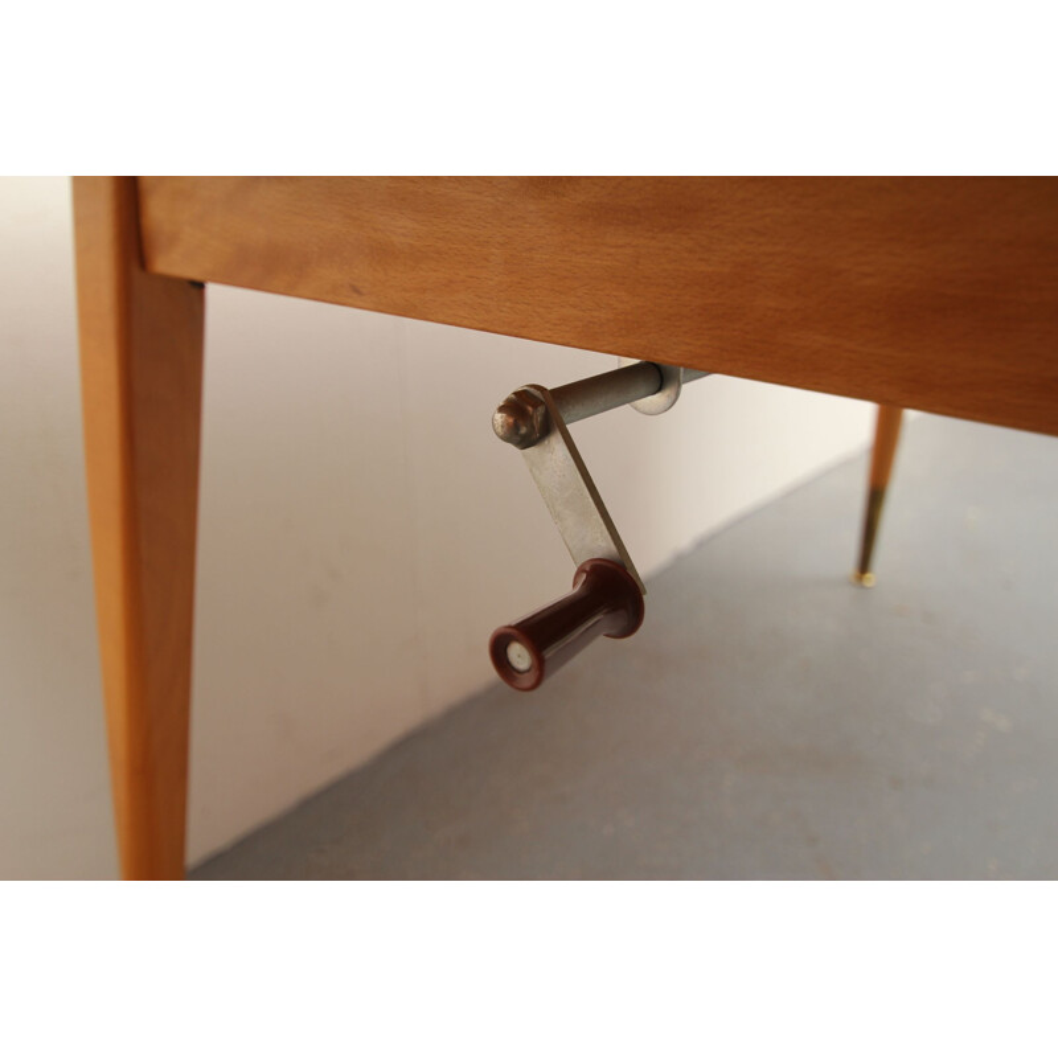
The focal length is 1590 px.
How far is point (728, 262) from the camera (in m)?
0.562
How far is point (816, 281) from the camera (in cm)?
54.5
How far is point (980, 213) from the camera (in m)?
0.510
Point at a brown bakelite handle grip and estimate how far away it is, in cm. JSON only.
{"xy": [568, 624], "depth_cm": 60.2}
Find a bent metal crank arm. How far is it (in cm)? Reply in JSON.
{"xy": [577, 517], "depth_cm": 65.8}
